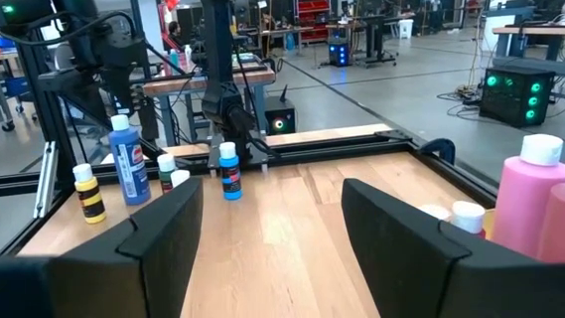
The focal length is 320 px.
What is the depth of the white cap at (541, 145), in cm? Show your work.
Actual span ≈ 3.1 cm
Edge pixels: (538, 165), (544, 134)
Span in pixels = √((544 − 538)² + (165 − 134)²) = 32 px
Distance = focal length × actual span / span in pixels = 320 × 3.1 / 32 = 31.0 cm
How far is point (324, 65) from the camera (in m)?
6.197
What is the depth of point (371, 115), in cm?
353.3
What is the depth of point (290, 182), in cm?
61.7
